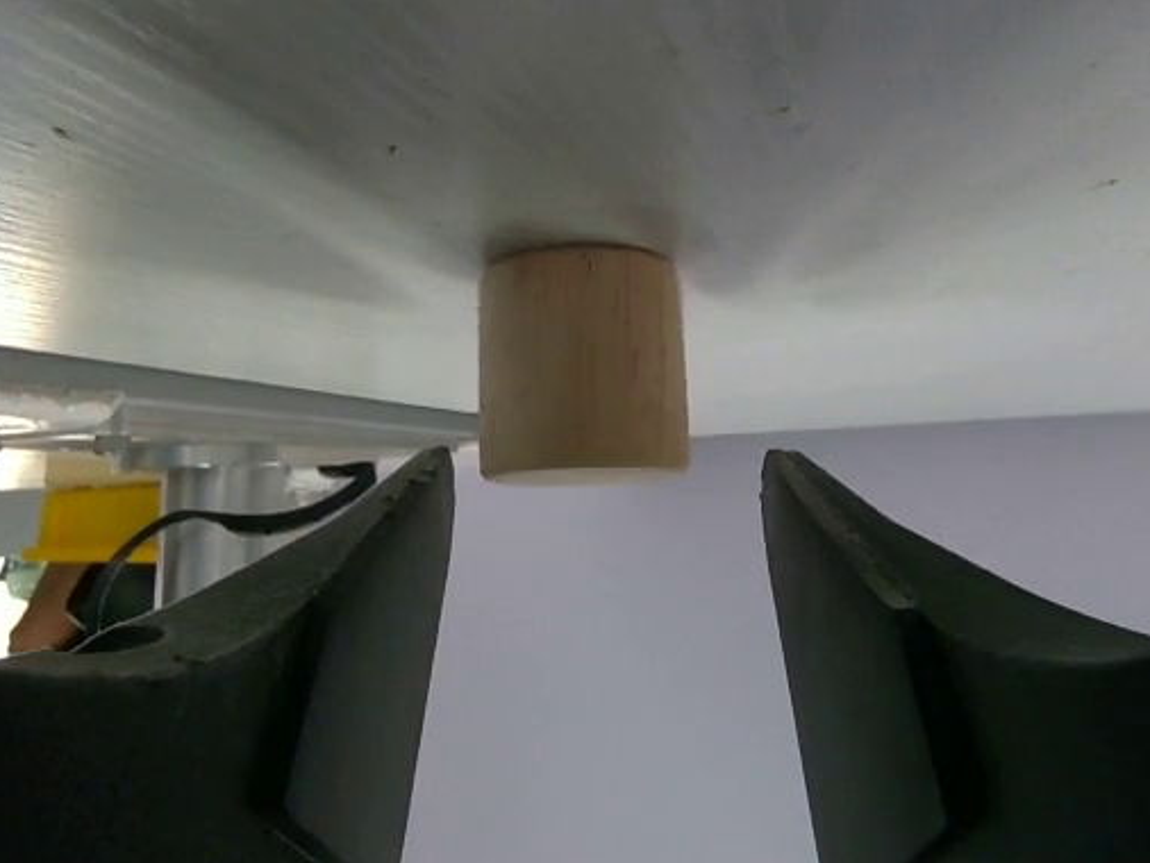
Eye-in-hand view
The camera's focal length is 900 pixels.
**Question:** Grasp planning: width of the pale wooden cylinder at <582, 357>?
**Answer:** 1.1 inches.

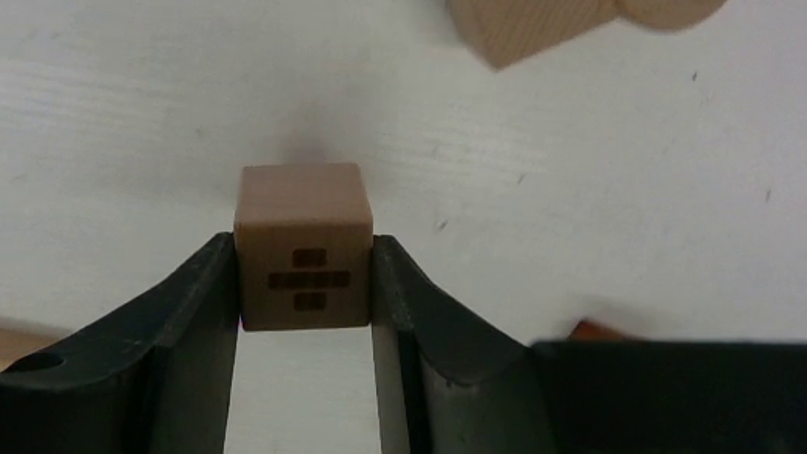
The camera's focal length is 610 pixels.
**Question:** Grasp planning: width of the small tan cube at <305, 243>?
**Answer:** 1.1 inches.

